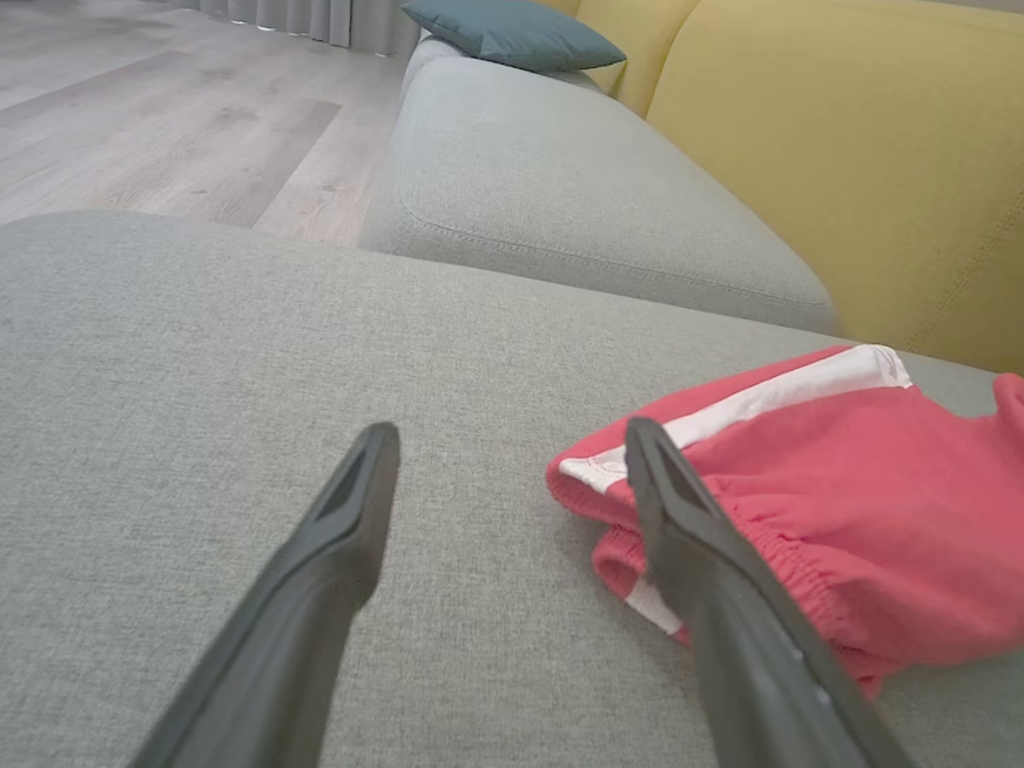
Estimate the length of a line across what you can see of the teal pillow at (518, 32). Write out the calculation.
Physical size ≈ 65.5 cm
Edge pixels: (406, 4), (623, 59)
Size in pixels = sqrt((623 - 406)^2 + (59 - 4)^2) = 224 px
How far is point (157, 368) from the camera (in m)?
0.250
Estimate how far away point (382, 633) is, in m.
0.177
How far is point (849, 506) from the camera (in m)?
0.182
